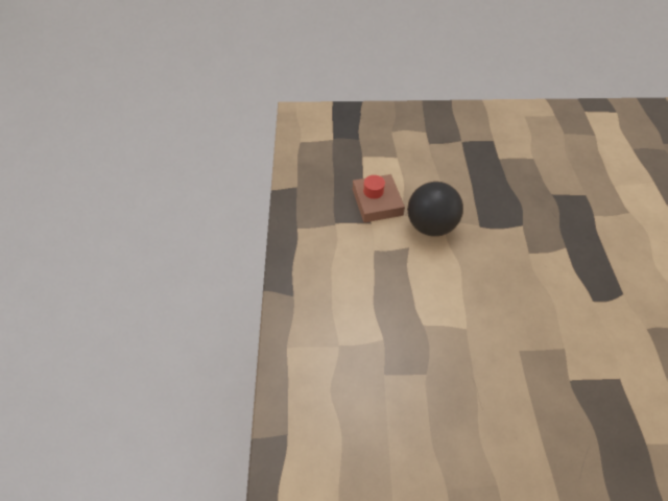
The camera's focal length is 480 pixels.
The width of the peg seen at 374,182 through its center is 2.7 centimeters.
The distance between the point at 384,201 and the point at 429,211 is 7.6 centimeters.
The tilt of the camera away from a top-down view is 36 degrees.
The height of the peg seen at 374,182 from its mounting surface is 1.7 centimeters.
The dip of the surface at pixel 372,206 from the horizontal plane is 1 degree.
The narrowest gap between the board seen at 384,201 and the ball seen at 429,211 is 0.7 centimeters.
